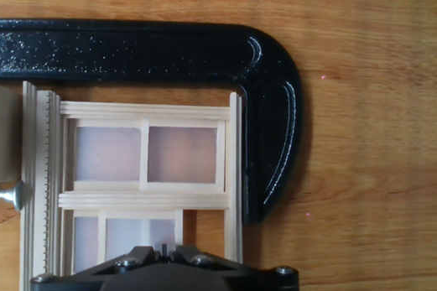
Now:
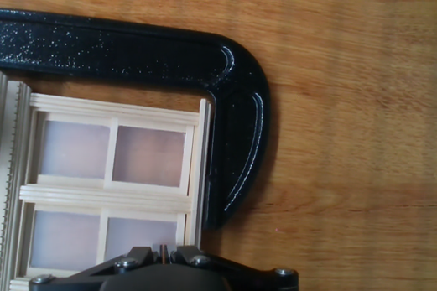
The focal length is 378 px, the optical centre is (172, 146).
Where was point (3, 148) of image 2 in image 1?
[39, 159]
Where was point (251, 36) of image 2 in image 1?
[275, 23]
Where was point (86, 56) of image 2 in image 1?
[112, 60]
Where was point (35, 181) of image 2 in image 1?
[72, 188]
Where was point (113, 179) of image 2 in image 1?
[148, 180]
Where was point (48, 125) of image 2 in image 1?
[79, 131]
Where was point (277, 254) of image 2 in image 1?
[318, 242]
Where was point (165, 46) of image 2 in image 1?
[190, 42]
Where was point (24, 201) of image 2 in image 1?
[63, 209]
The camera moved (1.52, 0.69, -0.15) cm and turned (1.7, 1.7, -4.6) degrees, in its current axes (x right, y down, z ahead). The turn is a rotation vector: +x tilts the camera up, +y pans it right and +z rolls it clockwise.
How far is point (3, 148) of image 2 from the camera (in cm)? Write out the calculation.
Same point in image 1: (39, 159)
Lens distortion: small
Without the rotation = (39, 159) rotated by (-1.7, -1.7, 4.6) degrees = (25, 159)
Parallax in x = 25 - 3 = 22 px
Pixels from centre = 25 - 172 = -147 px
Depth = (focal length * move right - pixels from centre * move ahead) / parallax = (378 * 1.52 - (-147) * (-0.15)) / 22 = (574.56 - 22.05) / 22 = 552.51 / 22 = 25.1 cm
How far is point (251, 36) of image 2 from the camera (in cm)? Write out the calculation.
Same point in image 1: (275, 23)
Lens distortion: small
Without the rotation = (275, 23) rotated by (-1.7, -1.7, 4.6) degrees = (271, 44)
Parallax in x = 271 - 251 = 20 px
Pixels from centre = 271 - 172 = 99 px
Depth = (focal length * move right - pixels from centre * move ahead) / parallax = (378 * 1.52 - 99 * (-0.15)) / 20 = (574.56 - (-14.85)) / 20 = 589.41 / 20 = 29.5 cm
